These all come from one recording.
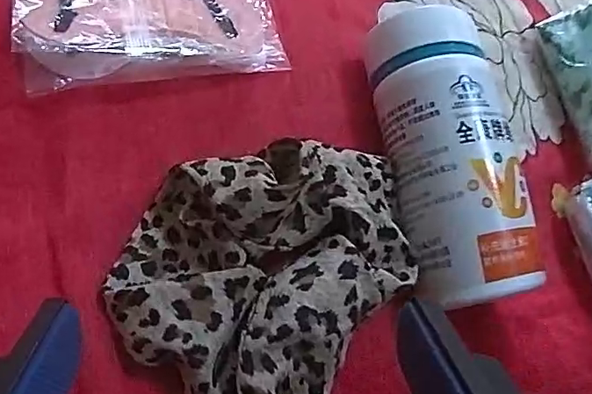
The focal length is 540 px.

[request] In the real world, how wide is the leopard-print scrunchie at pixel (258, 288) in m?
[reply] 0.076 metres
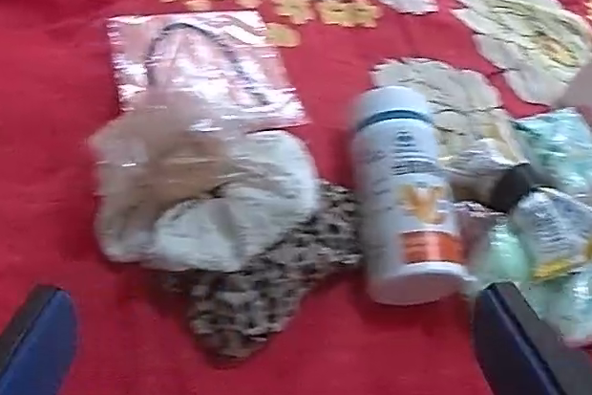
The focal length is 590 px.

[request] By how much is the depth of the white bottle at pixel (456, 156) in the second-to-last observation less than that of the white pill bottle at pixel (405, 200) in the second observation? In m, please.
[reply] 0.106 metres
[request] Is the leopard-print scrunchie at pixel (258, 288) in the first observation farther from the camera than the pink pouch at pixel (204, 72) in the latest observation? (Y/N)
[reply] N
